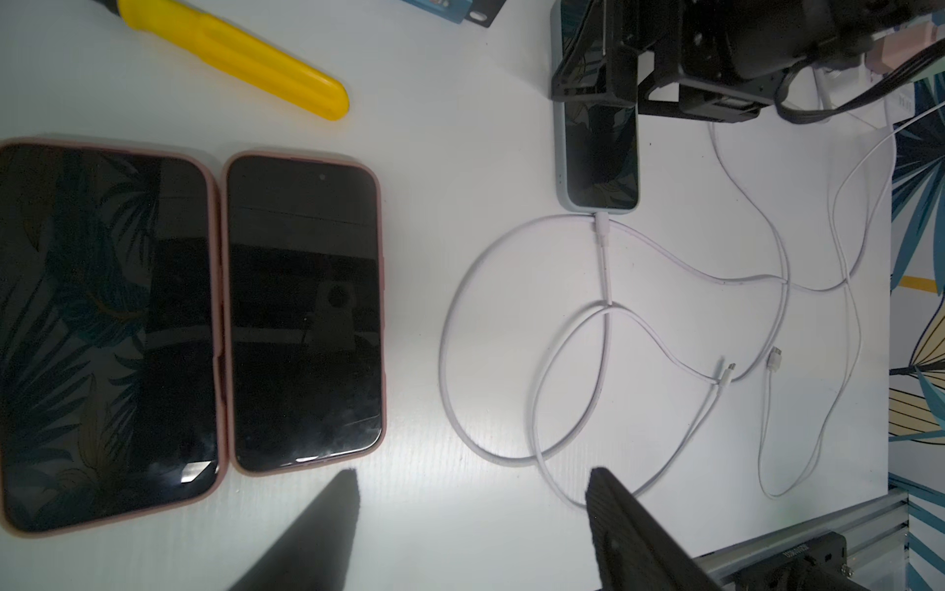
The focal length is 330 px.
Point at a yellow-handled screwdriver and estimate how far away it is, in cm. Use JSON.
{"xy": [224, 46], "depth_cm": 15.3}
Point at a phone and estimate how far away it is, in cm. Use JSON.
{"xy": [303, 267], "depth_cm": 17.1}
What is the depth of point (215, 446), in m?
0.155
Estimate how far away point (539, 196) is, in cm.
24.0
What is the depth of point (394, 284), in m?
0.199
